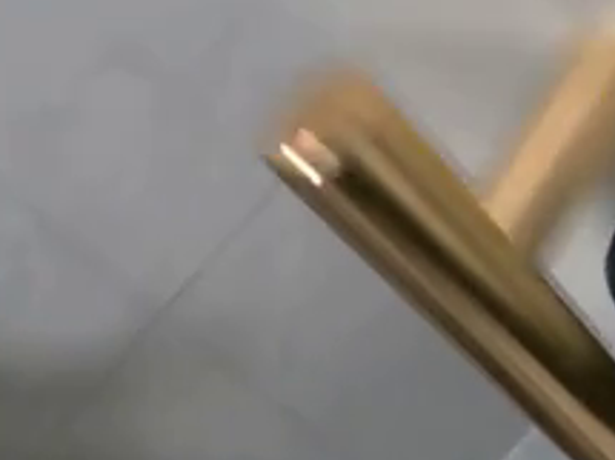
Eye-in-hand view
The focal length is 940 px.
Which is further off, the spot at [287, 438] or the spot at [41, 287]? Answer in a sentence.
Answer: Of the spot at [287, 438] and the spot at [41, 287], the more remote from the camera is the spot at [287, 438].
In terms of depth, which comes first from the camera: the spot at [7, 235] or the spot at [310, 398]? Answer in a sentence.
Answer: The spot at [7, 235] and the spot at [310, 398] differ in depth, and the closer of them is the spot at [7, 235].
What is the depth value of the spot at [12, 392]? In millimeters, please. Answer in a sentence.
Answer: The spot at [12, 392] has a depth from the camera of 581 millimeters.
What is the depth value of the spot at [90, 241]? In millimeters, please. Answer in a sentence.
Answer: Looking through the camera, the spot at [90, 241] is about 532 millimeters away.
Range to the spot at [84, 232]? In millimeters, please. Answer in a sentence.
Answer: The estimated depth of the spot at [84, 232] from the camera is 528 millimeters.
